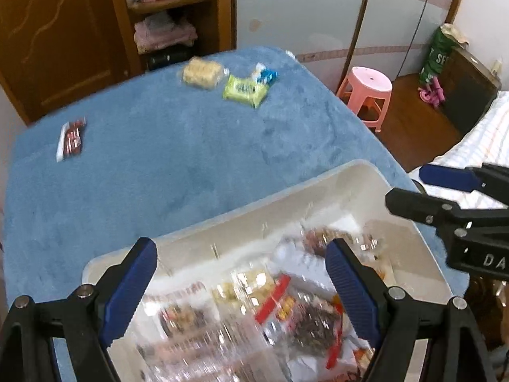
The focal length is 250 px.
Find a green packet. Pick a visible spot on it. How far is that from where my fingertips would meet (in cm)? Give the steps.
Where the fingertips would meet: pixel (237, 240), depth ~ 13.1 cm
Green packet: pixel (238, 89), depth ~ 41.1 cm
Forward = object depth - fingertip depth = 41.1 - 13.1 = 28.0 cm
Right of the fingertips ~ 0.1 cm
Down from the fingertips ~ -18.4 cm
Distance = sqrt(forward**2 + right**2 + down**2) = sqrt(28.0**2 + 0.1**2 + (-18.4)**2) = 33.5 cm
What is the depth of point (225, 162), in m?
0.347
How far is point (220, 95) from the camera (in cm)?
42.8
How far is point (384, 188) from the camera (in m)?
0.234
